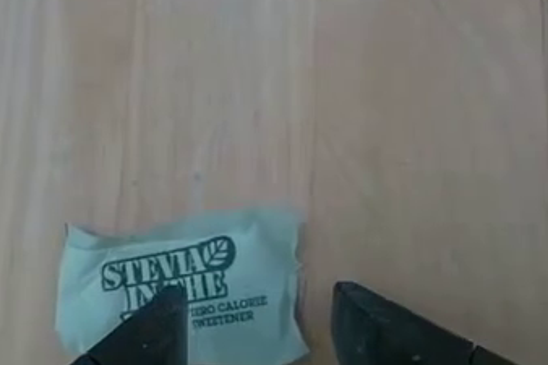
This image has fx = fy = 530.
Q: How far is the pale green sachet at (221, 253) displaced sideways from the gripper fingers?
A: left 0.7 cm
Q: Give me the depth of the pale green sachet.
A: 11.2 cm
